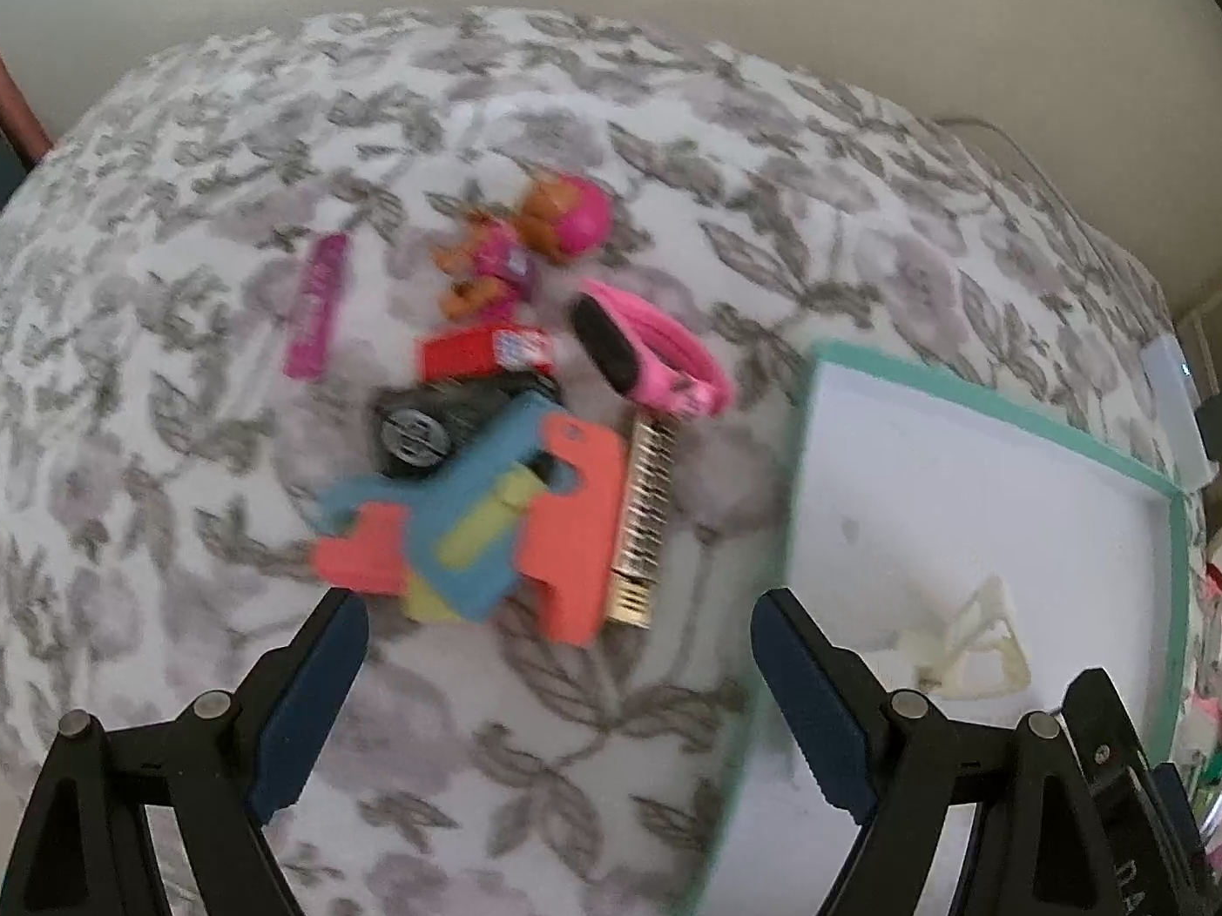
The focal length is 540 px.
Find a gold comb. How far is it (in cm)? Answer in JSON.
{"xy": [646, 523], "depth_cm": 17.6}
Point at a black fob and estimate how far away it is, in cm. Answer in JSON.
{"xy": [420, 427], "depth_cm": 17.7}
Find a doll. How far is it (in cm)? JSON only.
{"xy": [550, 227], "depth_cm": 20.5}
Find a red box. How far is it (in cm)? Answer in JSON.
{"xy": [472, 353], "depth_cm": 20.0}
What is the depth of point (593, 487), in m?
0.163
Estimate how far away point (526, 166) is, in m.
0.257
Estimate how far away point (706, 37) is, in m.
0.316
